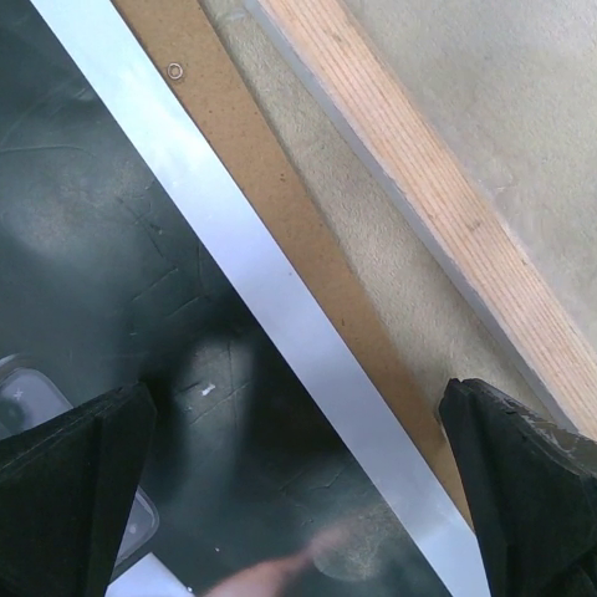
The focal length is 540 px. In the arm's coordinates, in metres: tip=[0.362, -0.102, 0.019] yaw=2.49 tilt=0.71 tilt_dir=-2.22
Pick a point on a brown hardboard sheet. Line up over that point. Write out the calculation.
Brown hardboard sheet: pixel (169, 24)
Going straight down, the gripper lands at: (302, 390)
Error right in the image ≈ -0.034 m
Error up in the image ≈ 0.097 m
Image right, in the arm's axes = (cos(yaw), sin(yaw)) = (cos(2.49), sin(2.49)) = (-0.795, 0.606)
Image up, in the arm's axes = (-sin(yaw), cos(yaw)) = (-0.606, -0.795)
Move = error right × image right + error up × image up = -0.034 × (-0.795, 0.606) + 0.097 × (-0.606, -0.795) = (-0.032, -0.098) m
New position = tip + move = (0.362, -0.102) + (-0.032, -0.098) = (0.330, -0.200) m
Length of the move = √((-0.032)² + (-0.098)²) = 0.103 m
Already lined up (within 0.02 m)? 0.103 ≥ 0.02, so no
